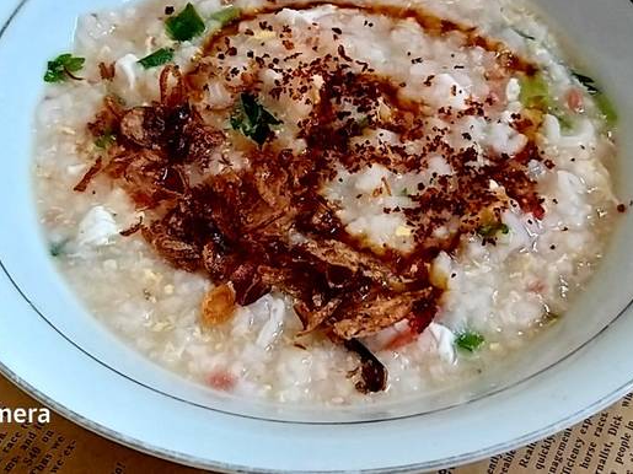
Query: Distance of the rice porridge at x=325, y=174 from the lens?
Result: 13.3 inches from the camera.
